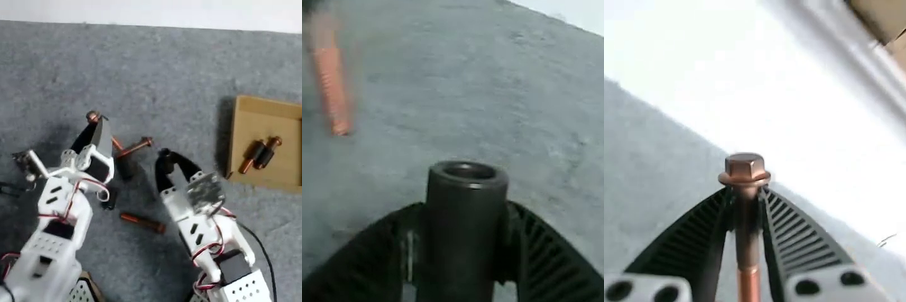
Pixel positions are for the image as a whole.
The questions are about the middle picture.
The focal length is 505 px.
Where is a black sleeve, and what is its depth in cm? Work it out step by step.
Pixel: (462, 231)
Endpoints: (411, 237), (499, 253)
Size in pixels = √((499 − 411)² + (253 − 237)²) = 89 px
Actual size ≈ 2.2 cm
Depth = focal length × actual size / size in pixels = 505 × 2.2 / 89 = 12.5 cm
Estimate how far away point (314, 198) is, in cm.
26.6
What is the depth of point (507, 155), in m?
0.323
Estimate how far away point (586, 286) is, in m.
0.097
